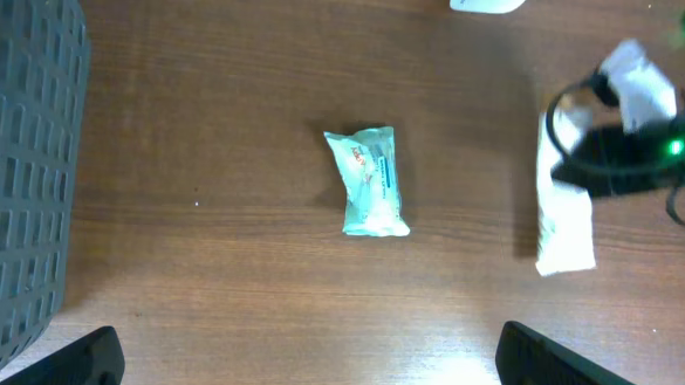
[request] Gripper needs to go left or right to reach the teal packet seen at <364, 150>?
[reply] Right.
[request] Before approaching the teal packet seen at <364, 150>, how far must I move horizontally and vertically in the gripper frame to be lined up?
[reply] Right: 5.3 cm; down: 4.6 cm.
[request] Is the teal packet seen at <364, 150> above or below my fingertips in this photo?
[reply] Above.
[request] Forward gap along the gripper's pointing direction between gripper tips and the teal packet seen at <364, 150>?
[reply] 31.6 cm.
